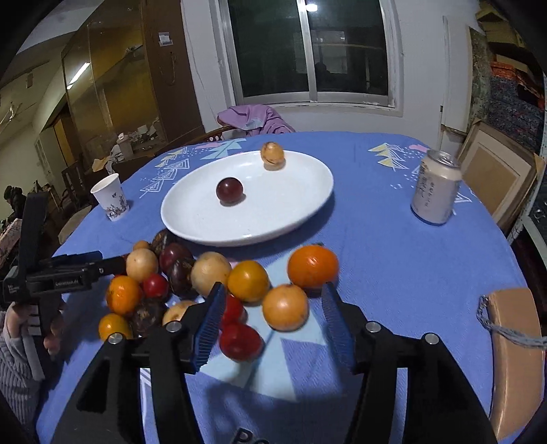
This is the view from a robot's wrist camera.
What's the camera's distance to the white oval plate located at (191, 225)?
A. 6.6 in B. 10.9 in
B.

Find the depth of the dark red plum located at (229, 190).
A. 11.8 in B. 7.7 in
A.

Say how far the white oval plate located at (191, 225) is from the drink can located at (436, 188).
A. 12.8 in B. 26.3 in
A.

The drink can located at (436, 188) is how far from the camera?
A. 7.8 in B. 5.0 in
A.

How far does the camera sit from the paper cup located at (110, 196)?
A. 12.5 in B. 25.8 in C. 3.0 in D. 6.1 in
A.

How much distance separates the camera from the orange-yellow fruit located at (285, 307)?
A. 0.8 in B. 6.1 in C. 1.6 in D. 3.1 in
B.

